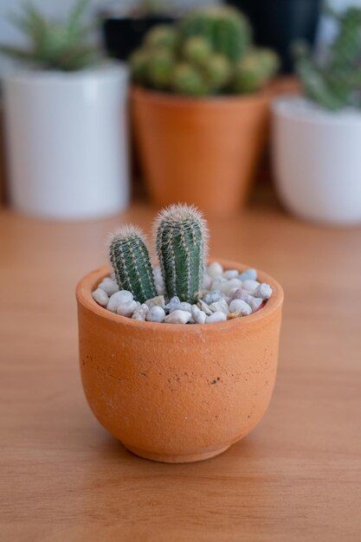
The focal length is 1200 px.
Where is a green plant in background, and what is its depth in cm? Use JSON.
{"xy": [204, 56], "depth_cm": 76.6}
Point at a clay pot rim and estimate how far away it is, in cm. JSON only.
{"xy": [163, 327], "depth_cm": 44.9}
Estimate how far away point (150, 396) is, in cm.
45.8
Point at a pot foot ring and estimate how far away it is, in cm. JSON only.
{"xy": [176, 457], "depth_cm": 48.2}
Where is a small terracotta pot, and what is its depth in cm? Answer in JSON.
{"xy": [177, 376], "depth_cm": 45.4}
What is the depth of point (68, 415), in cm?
52.2
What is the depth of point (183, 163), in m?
0.80
